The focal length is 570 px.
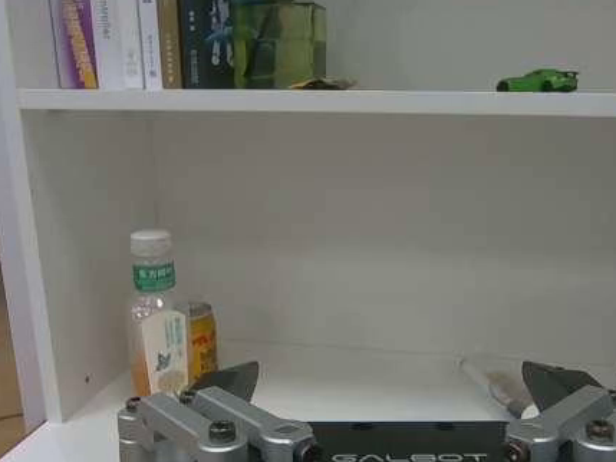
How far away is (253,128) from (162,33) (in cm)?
21.1

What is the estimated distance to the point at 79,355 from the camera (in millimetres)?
646

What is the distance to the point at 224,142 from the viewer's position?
0.762 m

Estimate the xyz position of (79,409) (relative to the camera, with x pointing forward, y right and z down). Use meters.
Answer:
(0.647, -0.252, 0.199)

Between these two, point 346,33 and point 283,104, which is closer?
point 283,104

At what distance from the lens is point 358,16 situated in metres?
0.686

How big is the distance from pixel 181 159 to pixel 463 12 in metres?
0.408

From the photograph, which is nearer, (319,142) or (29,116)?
(29,116)

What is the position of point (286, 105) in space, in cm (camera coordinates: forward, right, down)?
(48.7, -1.8, -10.7)

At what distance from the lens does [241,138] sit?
0.754 metres

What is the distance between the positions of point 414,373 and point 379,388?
0.193 feet

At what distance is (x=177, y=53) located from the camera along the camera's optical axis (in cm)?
55.6

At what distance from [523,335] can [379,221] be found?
243mm

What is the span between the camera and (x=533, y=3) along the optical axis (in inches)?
25.02

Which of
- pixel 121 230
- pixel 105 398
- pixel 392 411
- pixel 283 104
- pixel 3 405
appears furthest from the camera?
pixel 3 405

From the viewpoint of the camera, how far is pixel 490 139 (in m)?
0.678

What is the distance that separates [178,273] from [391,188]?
32.7 cm

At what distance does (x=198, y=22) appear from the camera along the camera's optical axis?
1.794 feet

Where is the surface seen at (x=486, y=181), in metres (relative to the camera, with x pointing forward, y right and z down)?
(0.689, 0.222, -0.062)

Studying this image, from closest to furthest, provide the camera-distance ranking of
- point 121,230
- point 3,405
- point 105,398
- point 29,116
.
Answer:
1. point 29,116
2. point 105,398
3. point 121,230
4. point 3,405

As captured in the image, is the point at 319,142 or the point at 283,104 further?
the point at 319,142

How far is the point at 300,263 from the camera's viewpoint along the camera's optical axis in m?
0.774

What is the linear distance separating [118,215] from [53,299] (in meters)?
0.146
